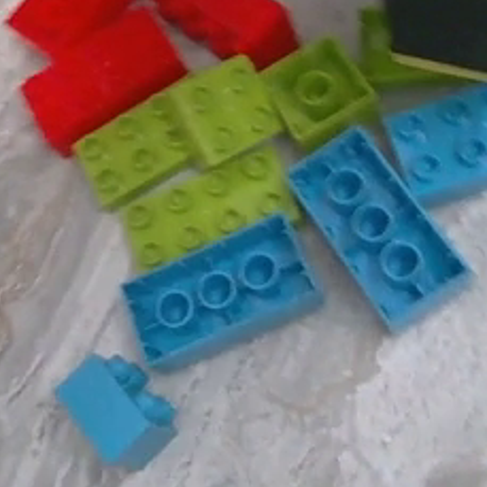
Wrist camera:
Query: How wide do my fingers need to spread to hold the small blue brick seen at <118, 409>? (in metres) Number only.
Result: 0.025
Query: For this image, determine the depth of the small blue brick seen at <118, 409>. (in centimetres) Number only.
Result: 27.1
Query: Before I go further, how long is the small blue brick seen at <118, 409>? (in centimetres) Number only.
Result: 4.1
